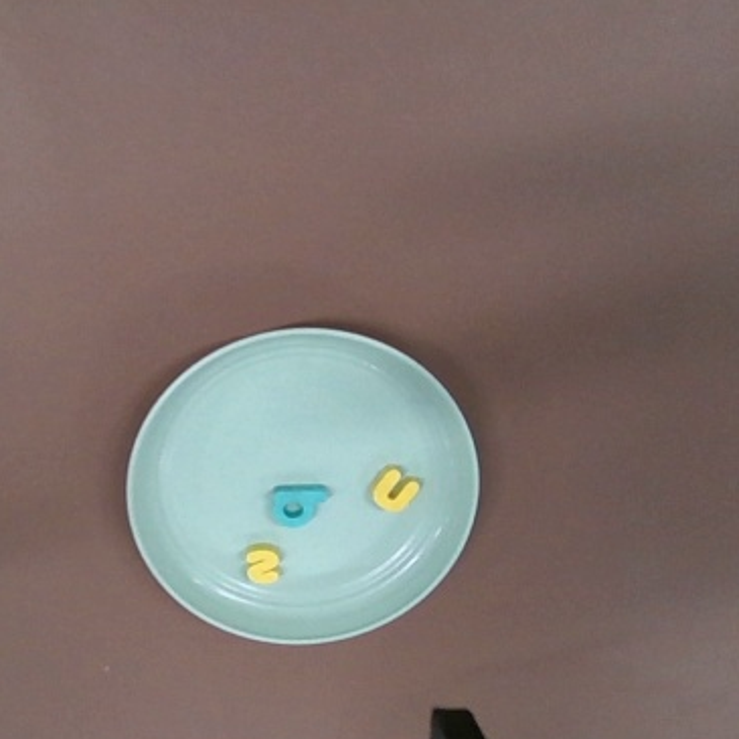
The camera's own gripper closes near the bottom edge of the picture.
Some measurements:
Operator: Please tell me the depth of the green plate at (215,460) as seen from the camera. Roughly is fine.
Robot: Estimated at 45 centimetres.
Operator: gripper axis vs the green plate at (215,460): inside 4 centimetres? (yes/no)
Robot: yes
